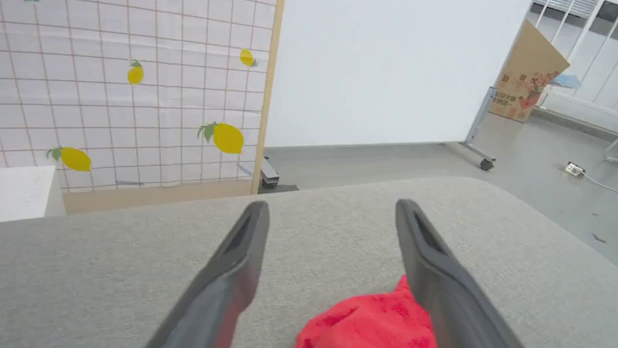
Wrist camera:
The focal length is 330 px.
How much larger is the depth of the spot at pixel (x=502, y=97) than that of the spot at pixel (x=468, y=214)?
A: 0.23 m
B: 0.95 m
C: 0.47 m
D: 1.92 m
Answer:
D
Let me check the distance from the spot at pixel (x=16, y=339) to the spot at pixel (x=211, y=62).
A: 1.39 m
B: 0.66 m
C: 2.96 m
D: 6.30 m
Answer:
B
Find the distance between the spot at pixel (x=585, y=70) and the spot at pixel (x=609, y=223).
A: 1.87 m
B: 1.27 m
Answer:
A
